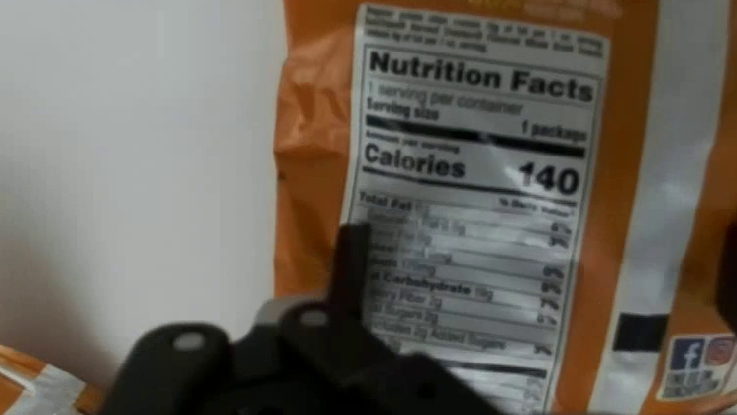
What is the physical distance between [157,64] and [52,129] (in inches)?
1.22

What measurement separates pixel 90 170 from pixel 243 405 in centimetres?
9.8

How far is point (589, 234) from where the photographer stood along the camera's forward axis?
0.525 ft

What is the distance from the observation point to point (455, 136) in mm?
160

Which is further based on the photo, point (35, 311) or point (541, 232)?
point (35, 311)

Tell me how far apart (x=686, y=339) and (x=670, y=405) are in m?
0.019

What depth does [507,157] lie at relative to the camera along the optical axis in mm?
159

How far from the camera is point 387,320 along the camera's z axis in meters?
0.171

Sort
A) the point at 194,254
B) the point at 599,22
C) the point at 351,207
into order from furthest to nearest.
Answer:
the point at 194,254 > the point at 351,207 > the point at 599,22

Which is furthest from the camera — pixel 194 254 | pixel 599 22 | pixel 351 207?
pixel 194 254

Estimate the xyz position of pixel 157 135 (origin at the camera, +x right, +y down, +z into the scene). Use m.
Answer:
(-0.053, -0.018, 0.186)

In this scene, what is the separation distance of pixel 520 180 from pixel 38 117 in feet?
0.391

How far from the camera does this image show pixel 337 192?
168 millimetres

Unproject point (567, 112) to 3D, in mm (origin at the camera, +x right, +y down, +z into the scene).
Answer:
(43, -21, 154)

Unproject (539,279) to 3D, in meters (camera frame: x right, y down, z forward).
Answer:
(0.039, 0.017, 0.165)

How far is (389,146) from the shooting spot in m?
0.163

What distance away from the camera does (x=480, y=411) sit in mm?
89

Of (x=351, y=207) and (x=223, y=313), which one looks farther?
(x=223, y=313)

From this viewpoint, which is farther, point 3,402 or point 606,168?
point 3,402

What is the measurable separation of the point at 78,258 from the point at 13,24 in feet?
0.197

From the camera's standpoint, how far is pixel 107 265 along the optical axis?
195 millimetres

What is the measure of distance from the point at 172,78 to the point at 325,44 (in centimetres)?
4.4

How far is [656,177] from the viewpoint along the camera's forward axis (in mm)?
154
